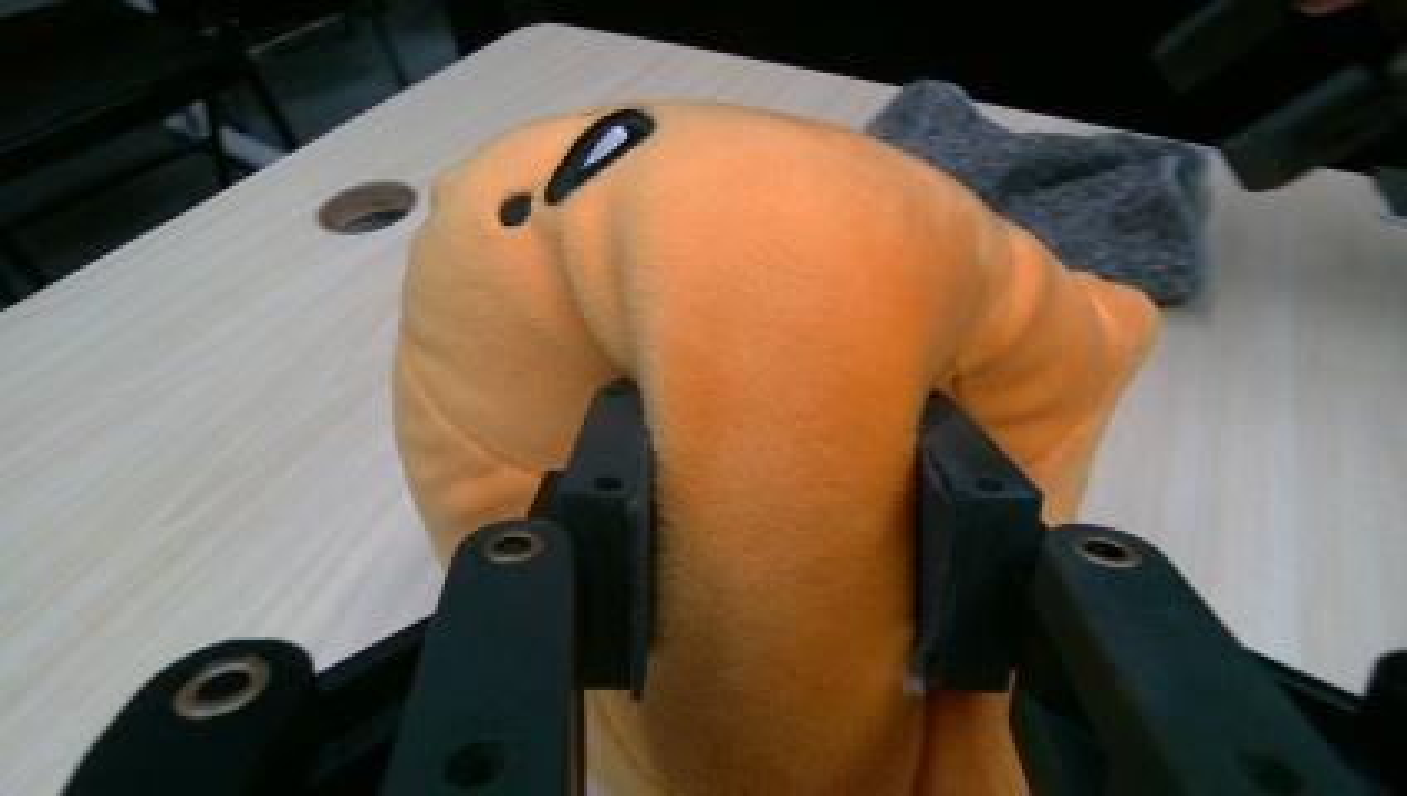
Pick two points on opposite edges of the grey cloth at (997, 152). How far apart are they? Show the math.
True size ≈ 15.7 cm
Endpoints: (886, 107), (1203, 236)
Size in pixels = sqrt((1203 - 886)^2 + (236 - 107)^2) = 342 px
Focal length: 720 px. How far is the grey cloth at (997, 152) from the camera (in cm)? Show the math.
Distance from the camera = focal length * true size / size in pixels = 720 * 15.7 / 342 = 33.1 cm
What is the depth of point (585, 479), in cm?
7.6
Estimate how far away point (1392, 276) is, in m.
0.305
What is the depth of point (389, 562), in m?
0.226
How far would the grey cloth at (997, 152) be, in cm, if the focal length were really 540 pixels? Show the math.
Distance from the camera = focal length * true size / size in pixels = 540 * 15.7 / 342 = 24.8 cm
